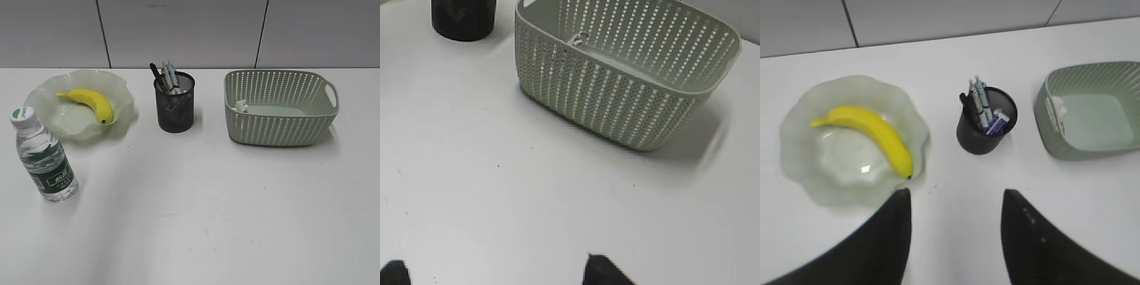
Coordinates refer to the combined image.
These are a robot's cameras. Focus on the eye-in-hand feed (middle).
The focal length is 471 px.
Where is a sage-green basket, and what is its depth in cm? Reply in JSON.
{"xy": [626, 76], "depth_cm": 40.2}
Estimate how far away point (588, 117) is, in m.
0.462
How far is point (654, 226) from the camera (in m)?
0.414
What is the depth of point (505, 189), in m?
0.424
